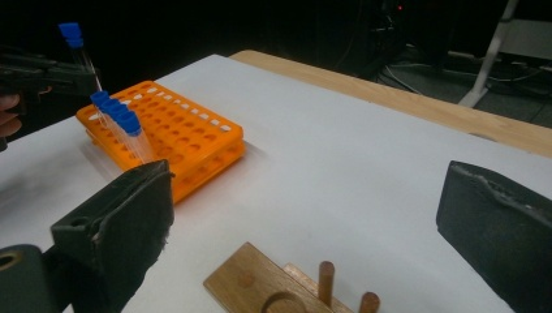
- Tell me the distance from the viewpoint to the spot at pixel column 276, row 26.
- about 1.568 m
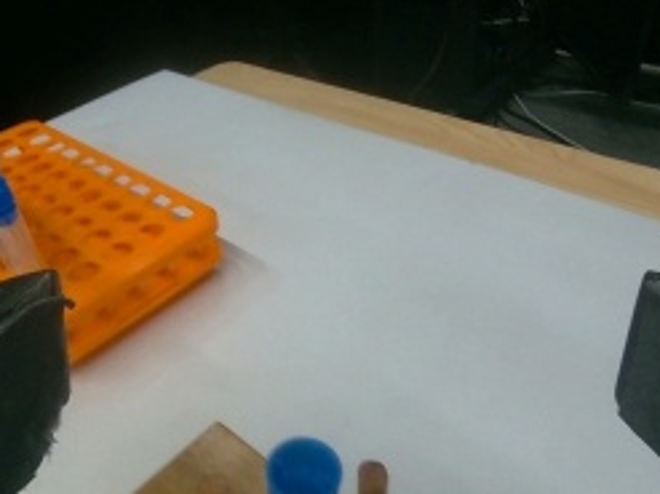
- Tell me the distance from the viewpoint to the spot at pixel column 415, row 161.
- about 0.464 m
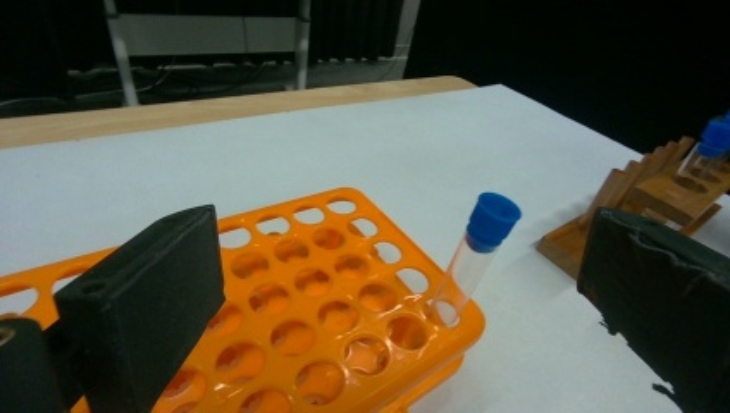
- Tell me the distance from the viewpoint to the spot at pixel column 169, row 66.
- about 1.883 m
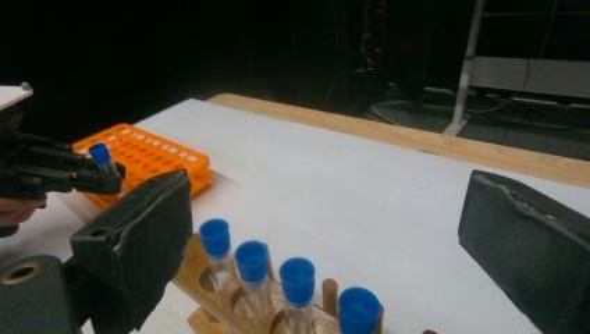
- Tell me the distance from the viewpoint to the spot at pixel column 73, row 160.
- about 0.318 m
